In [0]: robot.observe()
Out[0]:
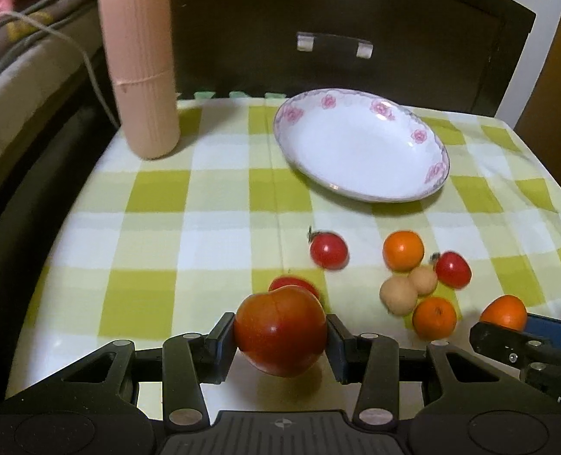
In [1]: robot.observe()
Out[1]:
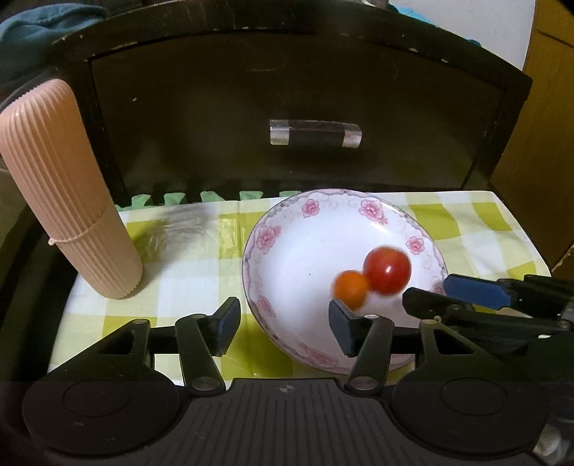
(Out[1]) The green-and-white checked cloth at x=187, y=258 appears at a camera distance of 9.8 inches.
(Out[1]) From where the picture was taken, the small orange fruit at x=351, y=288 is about 8.4 inches away.
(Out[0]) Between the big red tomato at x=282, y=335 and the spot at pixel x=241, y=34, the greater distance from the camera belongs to the spot at pixel x=241, y=34.
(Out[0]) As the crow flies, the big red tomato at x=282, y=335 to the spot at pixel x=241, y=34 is 14.1 inches.
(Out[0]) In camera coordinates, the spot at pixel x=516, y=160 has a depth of 13.8 inches.
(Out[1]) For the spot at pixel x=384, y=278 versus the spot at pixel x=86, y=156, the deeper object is the spot at pixel x=384, y=278.
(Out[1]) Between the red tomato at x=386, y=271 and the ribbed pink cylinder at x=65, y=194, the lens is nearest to the ribbed pink cylinder.
